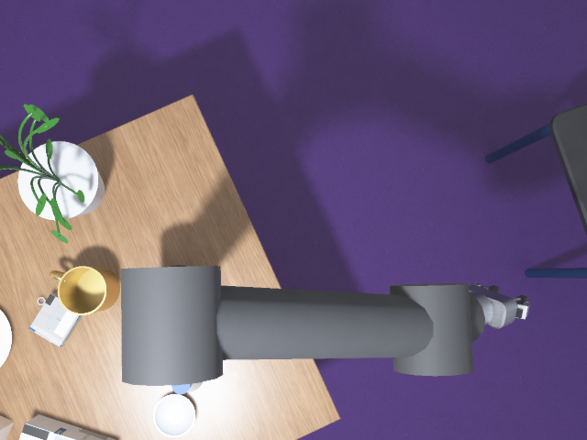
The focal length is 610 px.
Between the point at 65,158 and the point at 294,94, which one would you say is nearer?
the point at 65,158

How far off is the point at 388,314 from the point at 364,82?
1.359m

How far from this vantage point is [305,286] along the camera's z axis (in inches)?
74.45

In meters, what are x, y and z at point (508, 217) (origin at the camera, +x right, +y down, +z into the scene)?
(0.680, -0.007, 1.946)

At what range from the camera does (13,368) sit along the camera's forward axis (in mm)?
1179

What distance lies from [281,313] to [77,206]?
23.37 inches

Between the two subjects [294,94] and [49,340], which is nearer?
[49,340]

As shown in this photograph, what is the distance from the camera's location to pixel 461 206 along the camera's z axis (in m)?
1.940

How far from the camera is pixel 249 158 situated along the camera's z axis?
191.6 cm

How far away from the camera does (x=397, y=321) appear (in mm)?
727

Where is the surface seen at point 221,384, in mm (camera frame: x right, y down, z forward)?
(-143, 327, 1200)

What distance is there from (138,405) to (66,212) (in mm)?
409

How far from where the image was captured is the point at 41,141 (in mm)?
1884

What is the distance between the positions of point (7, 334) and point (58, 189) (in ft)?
1.056

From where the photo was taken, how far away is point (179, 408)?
1.187m

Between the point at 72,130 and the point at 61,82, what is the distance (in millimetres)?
159

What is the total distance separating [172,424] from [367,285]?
88.0cm

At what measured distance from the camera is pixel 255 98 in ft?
6.345

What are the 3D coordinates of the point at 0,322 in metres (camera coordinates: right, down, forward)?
(-0.578, 0.202, 1.174)

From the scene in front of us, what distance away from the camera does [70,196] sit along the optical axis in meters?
1.085
